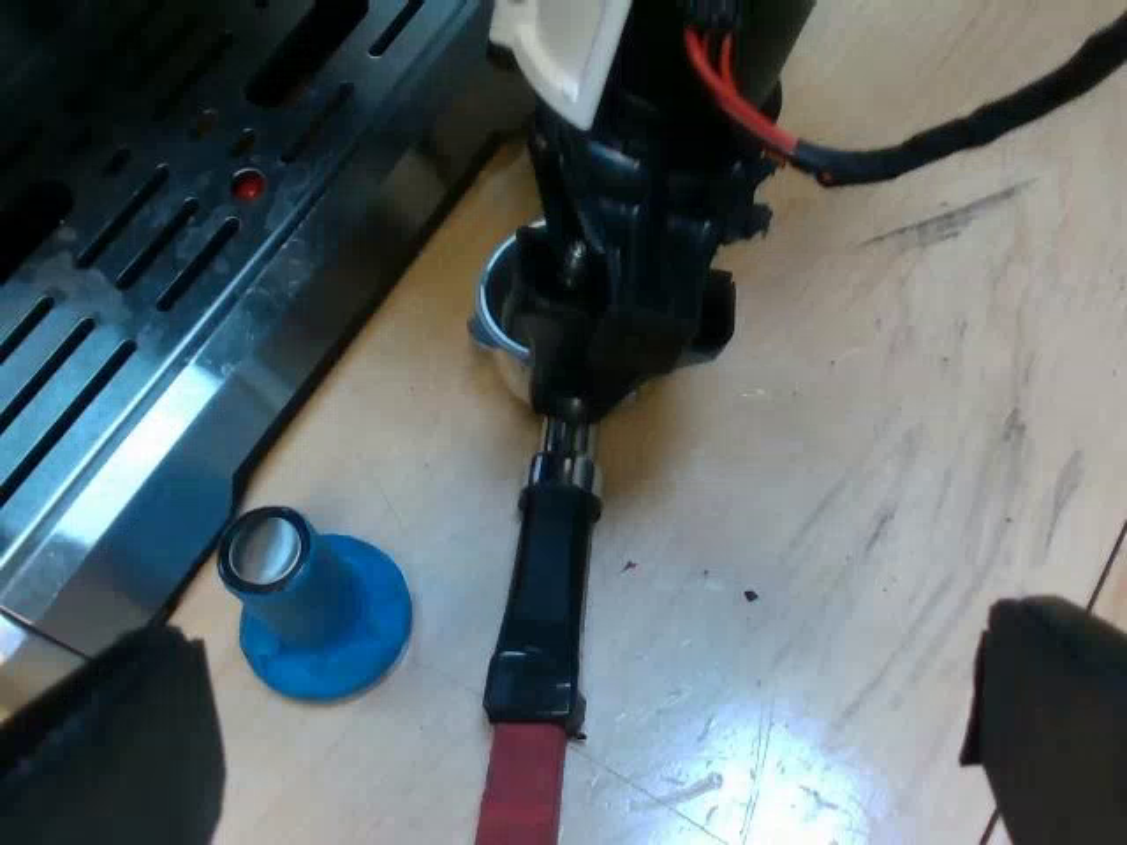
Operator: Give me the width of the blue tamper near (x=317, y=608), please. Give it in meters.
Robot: 0.049
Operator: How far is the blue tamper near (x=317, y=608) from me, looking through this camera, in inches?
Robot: 11.3
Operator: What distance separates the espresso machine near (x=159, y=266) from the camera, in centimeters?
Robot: 32.1
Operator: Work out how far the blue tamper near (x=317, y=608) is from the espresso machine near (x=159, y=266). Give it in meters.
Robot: 0.117
